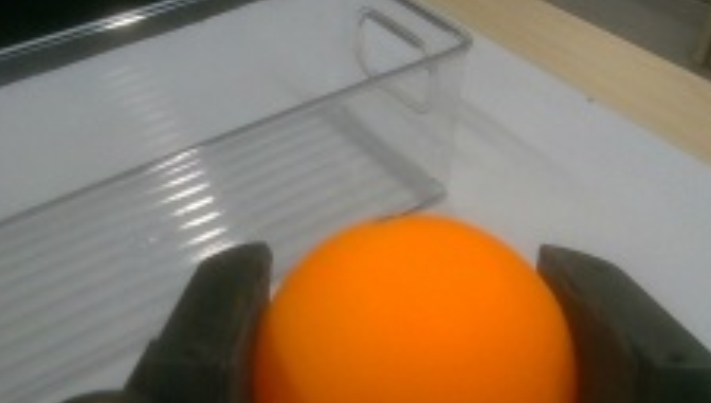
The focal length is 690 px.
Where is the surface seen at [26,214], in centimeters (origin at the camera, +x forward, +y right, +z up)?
(18.9, -9.1, -0.4)

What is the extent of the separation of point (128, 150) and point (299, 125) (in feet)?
0.373

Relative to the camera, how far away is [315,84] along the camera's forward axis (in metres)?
0.347

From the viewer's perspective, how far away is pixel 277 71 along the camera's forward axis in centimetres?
32.9

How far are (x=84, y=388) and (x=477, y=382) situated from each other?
0.197 meters

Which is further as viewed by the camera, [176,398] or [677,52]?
[677,52]

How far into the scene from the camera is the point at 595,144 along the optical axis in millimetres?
332

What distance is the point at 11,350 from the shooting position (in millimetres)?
219

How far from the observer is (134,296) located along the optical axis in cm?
23.6

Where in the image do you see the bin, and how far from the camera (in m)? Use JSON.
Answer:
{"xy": [61, 207], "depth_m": 0.193}

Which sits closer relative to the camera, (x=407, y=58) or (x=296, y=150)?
(x=296, y=150)

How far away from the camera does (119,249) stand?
217 millimetres

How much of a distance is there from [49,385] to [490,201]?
0.189 m

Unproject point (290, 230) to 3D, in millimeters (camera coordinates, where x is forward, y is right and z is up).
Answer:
(260, -25, -11)

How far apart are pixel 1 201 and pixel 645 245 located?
10.43 inches

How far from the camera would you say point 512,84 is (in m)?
0.369

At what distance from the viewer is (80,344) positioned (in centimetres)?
23.4

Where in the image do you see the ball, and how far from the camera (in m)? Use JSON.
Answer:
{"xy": [414, 376], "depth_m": 0.066}

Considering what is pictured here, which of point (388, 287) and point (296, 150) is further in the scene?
point (296, 150)
